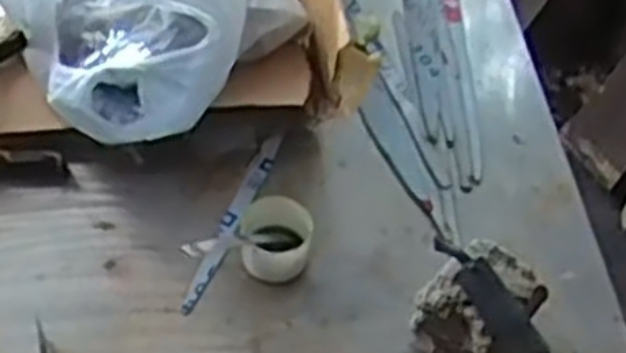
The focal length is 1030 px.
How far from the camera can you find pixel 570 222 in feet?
3.482

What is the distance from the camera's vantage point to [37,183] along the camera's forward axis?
1.034 meters

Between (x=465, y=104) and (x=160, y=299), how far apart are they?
0.422 metres

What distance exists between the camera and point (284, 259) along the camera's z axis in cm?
96.3

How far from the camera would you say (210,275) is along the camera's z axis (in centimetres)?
98.2

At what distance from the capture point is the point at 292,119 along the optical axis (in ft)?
3.547

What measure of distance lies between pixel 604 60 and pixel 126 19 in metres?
1.427

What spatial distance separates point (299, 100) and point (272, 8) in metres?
0.104

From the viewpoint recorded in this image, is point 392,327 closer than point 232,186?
Yes

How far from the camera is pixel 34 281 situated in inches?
38.08

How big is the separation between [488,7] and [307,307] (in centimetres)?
54.2

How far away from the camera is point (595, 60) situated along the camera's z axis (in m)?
2.179

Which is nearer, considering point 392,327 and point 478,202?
point 392,327

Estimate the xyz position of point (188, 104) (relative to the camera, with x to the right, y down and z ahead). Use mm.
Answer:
(-116, -68, 961)

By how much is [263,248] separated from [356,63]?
0.211m

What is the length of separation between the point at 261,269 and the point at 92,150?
0.725 ft

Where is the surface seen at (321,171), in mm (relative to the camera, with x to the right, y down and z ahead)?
(9, -6, 1086)

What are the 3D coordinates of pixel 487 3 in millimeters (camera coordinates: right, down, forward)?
(227, -225, 1328)

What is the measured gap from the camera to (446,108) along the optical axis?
1153mm

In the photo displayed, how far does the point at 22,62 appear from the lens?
3.535 ft
